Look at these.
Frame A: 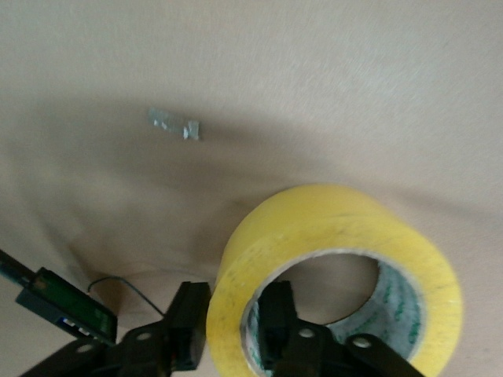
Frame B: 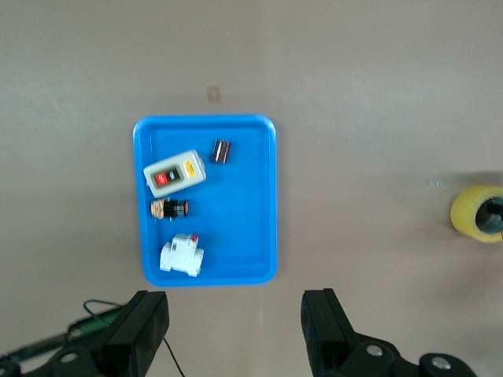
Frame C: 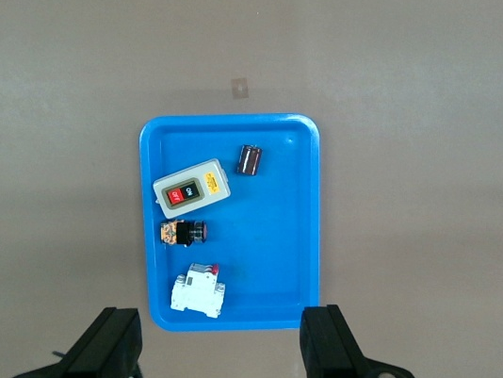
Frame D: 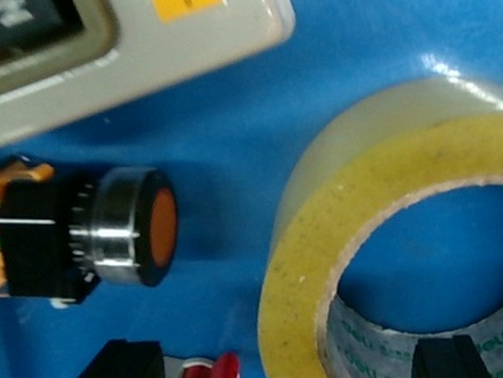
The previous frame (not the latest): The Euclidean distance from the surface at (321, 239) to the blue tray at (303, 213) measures 2 inches.
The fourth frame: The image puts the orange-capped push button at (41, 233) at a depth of 6 inches.
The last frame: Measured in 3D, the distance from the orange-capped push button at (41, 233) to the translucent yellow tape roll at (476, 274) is 5 inches.
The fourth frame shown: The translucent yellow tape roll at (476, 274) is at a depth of 8 inches.
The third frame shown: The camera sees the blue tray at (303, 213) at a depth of 23 inches.
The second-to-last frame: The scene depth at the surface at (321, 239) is 23 inches.
